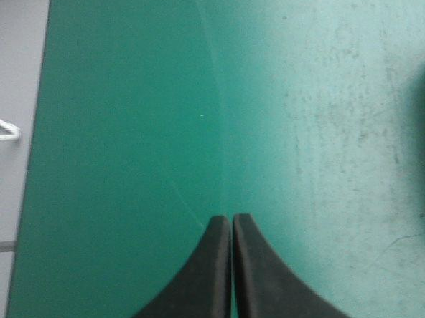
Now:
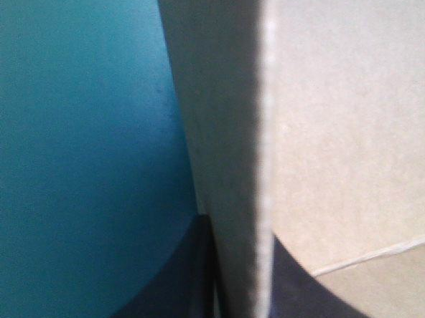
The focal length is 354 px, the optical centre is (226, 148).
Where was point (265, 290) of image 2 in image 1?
moved
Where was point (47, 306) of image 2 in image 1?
out of view
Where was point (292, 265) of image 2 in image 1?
on the gripper
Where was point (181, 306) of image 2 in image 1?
on the gripper
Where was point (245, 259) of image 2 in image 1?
on the gripper
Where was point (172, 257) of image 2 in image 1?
on the gripper
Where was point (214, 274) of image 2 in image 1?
on the gripper
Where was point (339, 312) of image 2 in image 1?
on the gripper
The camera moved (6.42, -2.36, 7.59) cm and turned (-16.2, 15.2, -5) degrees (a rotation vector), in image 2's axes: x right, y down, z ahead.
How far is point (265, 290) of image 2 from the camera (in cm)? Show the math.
In image 1: it moved, so can't triangulate
Depth by eye ≈ 6.8 cm
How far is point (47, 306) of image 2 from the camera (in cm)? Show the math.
In image 1: out of view, so can't triangulate
Depth by eye ≈ 23.0 cm
